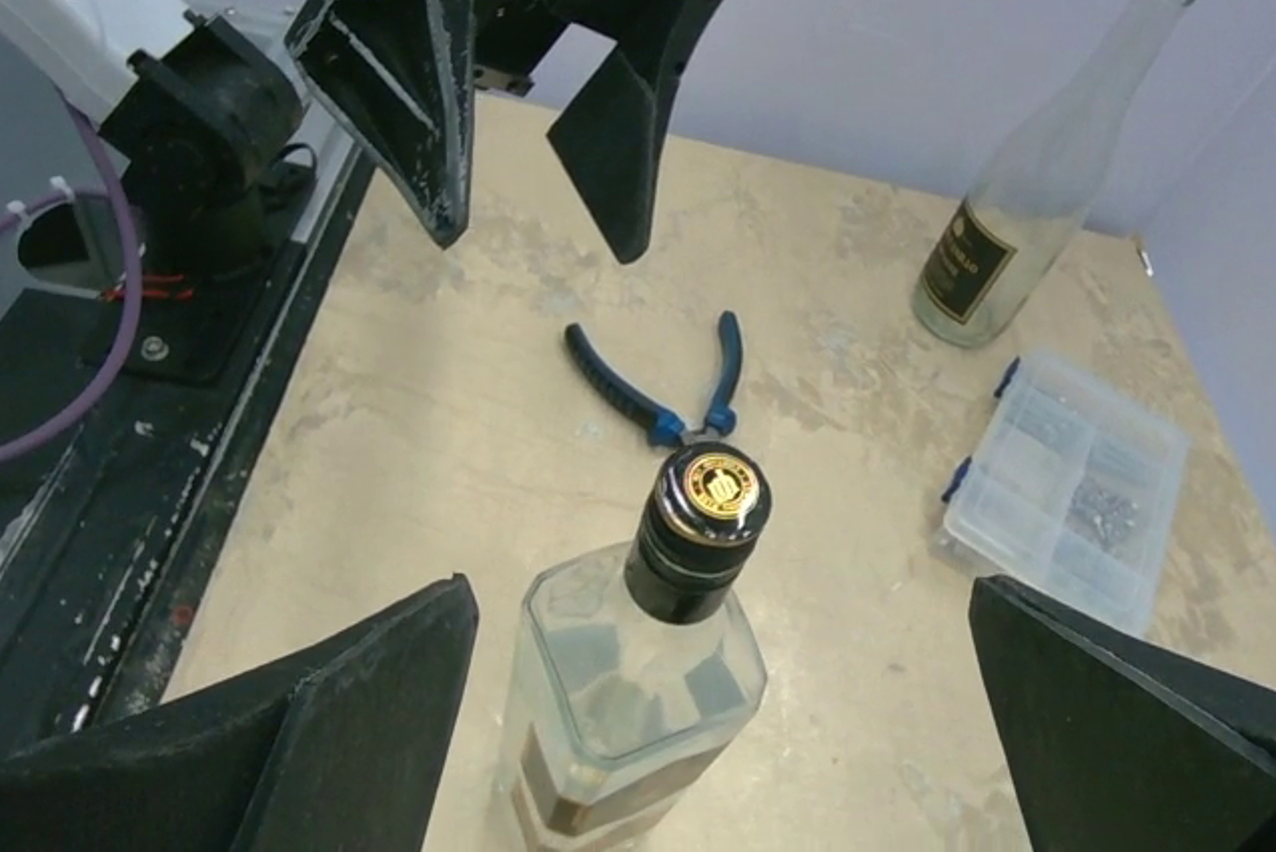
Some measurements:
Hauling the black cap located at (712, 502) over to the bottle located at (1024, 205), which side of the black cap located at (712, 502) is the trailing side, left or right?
Left.

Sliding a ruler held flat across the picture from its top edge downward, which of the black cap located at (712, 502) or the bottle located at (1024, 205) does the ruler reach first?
The bottle.

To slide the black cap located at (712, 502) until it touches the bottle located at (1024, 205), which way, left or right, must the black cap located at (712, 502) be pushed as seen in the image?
Right.

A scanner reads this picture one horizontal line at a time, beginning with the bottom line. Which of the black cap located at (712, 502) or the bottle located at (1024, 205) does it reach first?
The black cap.

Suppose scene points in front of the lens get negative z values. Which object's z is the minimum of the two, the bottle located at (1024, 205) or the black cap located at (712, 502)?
The bottle.

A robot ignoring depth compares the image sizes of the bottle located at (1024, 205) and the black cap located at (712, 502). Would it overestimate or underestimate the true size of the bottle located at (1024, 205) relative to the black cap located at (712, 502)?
Underestimate.

